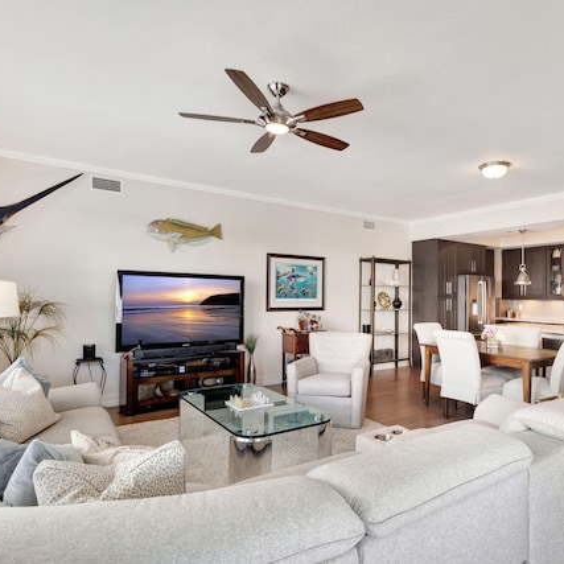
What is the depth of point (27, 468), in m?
1.185
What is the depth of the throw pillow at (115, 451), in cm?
153.7
